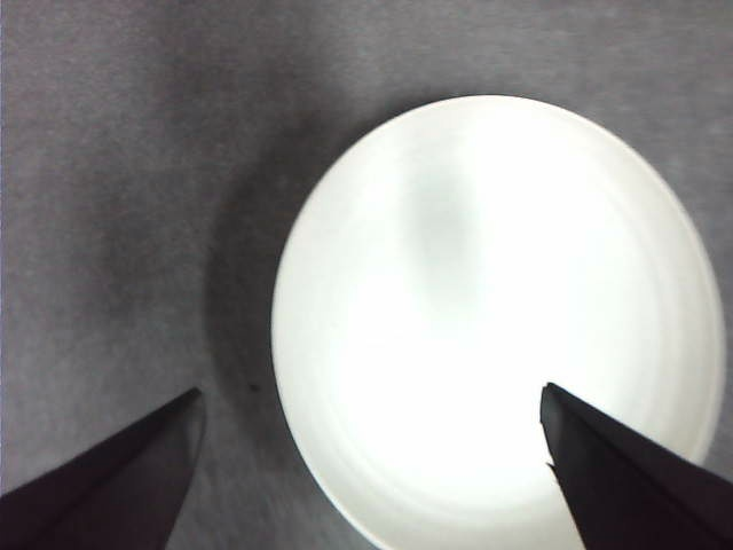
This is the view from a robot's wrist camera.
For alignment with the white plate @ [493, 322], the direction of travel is right.
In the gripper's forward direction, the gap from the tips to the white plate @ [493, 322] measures 0.116 m.
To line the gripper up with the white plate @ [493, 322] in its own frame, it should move 0.054 m to the right and 0.035 m down.
